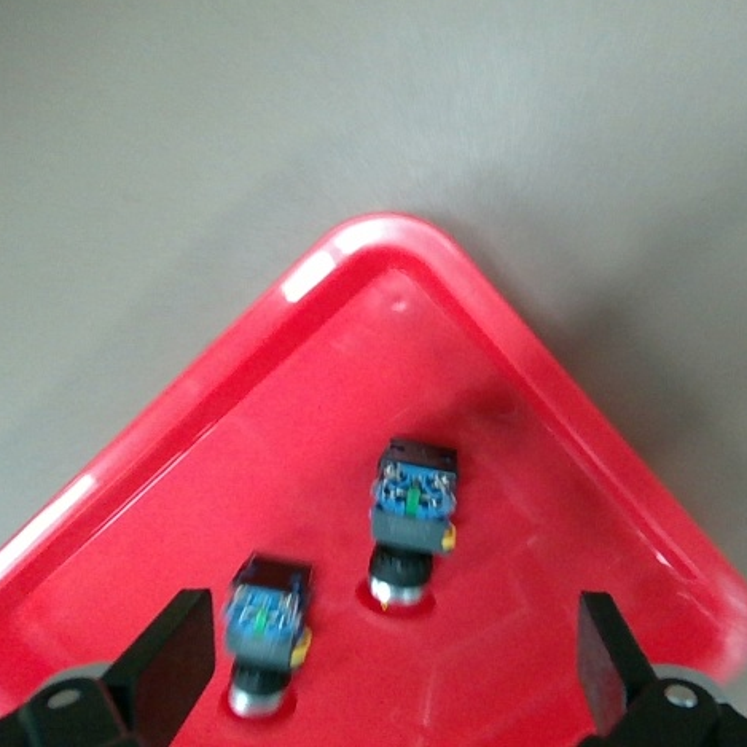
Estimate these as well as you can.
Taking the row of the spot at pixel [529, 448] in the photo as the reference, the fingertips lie below it.
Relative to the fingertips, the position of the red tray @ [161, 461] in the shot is higher.
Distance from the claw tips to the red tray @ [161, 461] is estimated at 176 millimeters.
